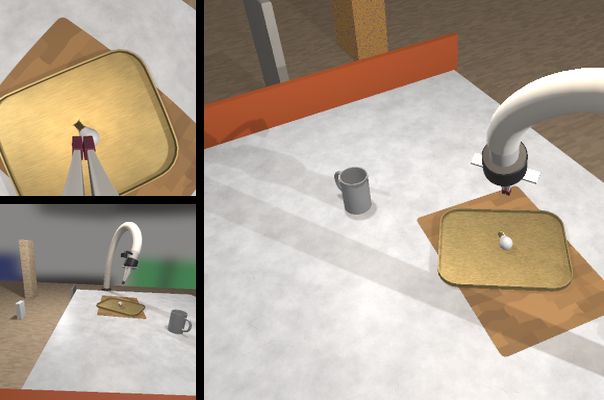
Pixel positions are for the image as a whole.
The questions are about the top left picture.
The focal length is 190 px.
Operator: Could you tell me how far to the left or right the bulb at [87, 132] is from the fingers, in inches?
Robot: Right 0.6 inches.
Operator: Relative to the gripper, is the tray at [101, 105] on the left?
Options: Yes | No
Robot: No
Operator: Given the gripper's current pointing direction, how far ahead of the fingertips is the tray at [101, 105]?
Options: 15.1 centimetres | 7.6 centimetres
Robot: 15.1 centimetres
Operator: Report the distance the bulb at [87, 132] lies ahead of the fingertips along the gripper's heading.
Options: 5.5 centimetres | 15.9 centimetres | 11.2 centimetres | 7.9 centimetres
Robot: 11.2 centimetres
